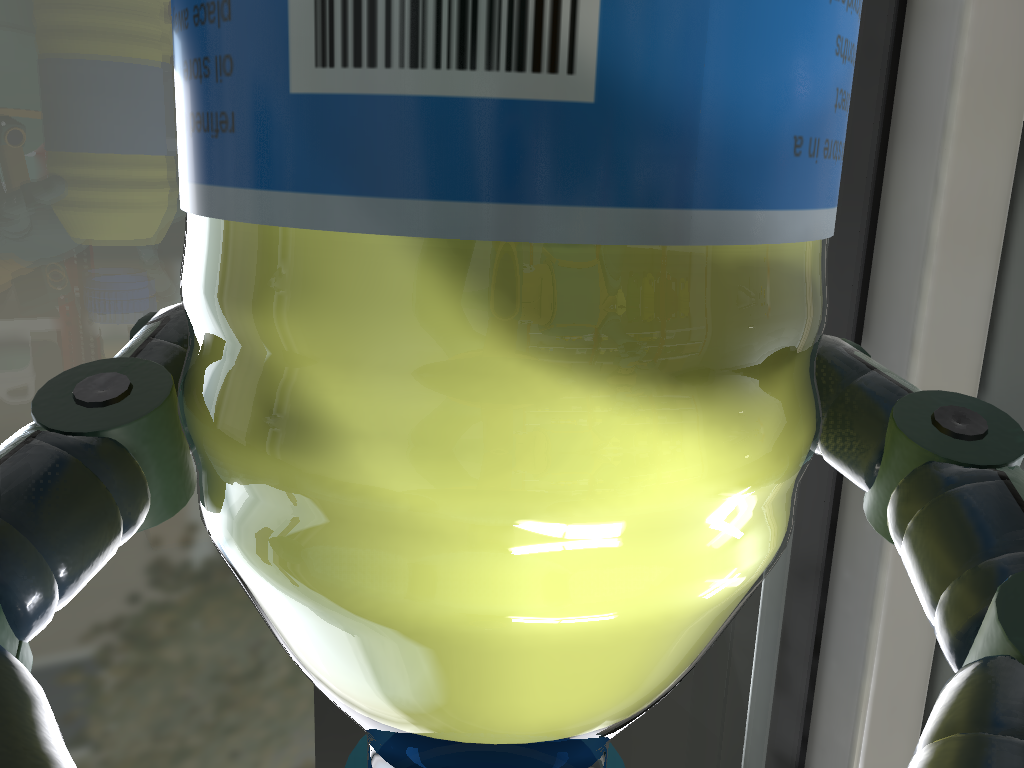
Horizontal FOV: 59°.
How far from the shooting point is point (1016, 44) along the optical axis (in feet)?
1.223

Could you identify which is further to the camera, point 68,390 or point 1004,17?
point 1004,17

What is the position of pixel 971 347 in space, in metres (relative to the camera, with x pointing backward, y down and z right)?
(-0.406, -0.016, 0.207)

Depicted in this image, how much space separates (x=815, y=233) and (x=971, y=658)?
0.104ft

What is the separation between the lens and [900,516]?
73 millimetres

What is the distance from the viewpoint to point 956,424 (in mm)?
75

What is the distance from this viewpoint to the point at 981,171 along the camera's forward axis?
1.250ft

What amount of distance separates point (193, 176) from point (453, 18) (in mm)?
25

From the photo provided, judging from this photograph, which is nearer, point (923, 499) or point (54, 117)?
point (923, 499)

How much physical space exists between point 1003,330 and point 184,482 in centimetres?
41.2

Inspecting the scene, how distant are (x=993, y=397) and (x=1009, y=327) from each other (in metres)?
0.033

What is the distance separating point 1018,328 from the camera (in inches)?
15.73

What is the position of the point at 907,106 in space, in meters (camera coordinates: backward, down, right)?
(-0.382, -0.118, 0.168)

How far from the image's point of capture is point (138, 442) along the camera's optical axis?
0.074 metres

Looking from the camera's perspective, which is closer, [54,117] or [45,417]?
[45,417]

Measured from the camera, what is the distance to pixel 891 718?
1.457ft

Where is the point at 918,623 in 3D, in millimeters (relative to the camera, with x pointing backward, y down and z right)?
(-436, 116, 197)

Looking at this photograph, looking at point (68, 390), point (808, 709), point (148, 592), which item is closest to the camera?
point (68, 390)

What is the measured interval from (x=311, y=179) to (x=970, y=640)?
0.055m

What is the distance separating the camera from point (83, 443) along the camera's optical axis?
71 millimetres

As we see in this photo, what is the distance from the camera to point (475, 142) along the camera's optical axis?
0.055m

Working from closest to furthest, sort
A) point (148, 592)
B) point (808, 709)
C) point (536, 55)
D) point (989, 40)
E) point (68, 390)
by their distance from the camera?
point (536, 55), point (68, 390), point (989, 40), point (808, 709), point (148, 592)
